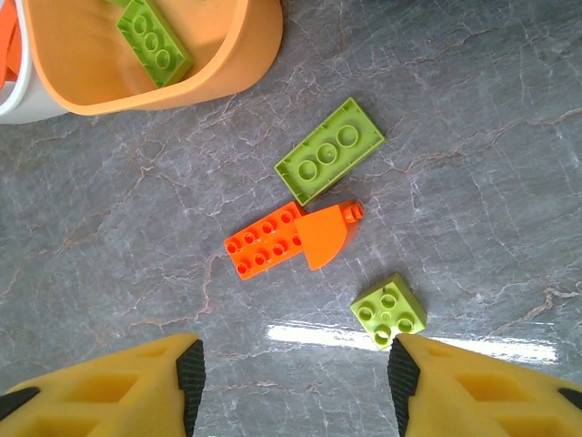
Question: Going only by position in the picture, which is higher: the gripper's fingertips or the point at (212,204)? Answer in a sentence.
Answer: In the picture, the point at (212,204) appears higher than the gripper's fingertips.

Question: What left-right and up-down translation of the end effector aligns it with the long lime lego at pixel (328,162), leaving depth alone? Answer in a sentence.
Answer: The horizontal and vertical correction to target the long lime lego at pixel (328,162) is 20mm right and 7mm up.

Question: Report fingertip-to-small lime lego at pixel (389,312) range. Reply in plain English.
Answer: Distance from the fingertips to the small lime lego at pixel (389,312): 124mm.

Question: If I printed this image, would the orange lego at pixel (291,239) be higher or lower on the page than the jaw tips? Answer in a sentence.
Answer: In the image, the orange lego at pixel (291,239) appears higher than the jaw tips.

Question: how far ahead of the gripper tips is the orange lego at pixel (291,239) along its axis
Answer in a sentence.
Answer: Depth-wise, along the approach, the orange lego at pixel (291,239) lies in front of the fingers by 129mm.

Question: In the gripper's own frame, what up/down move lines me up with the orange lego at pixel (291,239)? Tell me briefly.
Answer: You'd move 41mm down.

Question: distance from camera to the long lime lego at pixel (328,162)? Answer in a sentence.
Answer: From where the picture was taken, the long lime lego at pixel (328,162) is about 215mm away.

